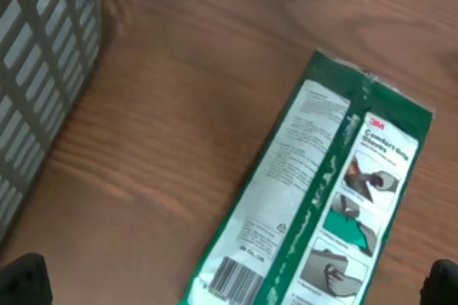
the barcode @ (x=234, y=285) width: 3.5 cm.
